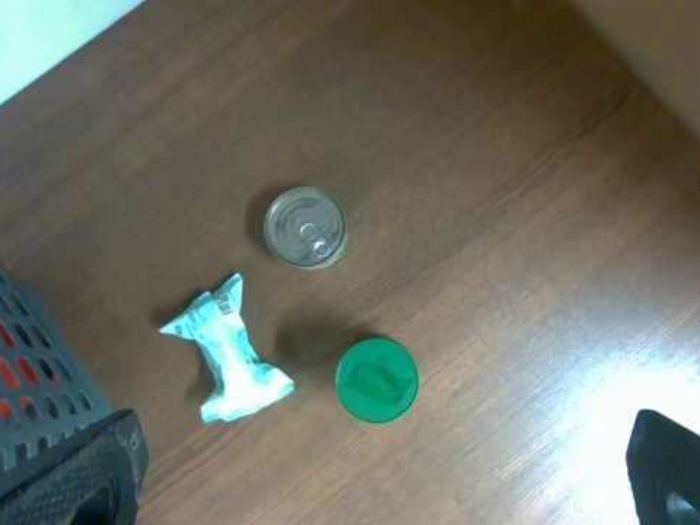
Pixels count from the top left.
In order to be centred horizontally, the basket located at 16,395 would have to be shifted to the right.
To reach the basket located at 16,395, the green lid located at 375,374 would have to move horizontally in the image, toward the left.
